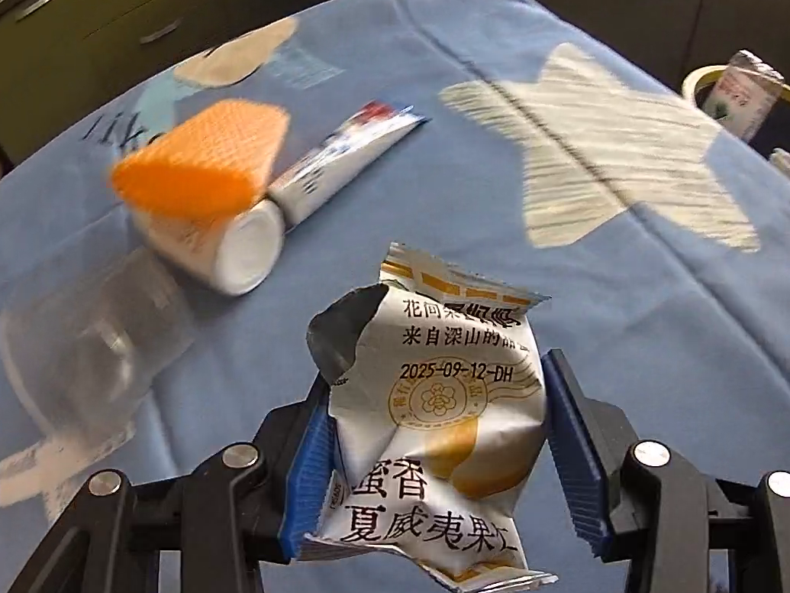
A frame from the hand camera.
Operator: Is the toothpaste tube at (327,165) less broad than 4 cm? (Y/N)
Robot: Y.
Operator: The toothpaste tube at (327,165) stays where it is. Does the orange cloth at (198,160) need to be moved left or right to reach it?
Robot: Right.
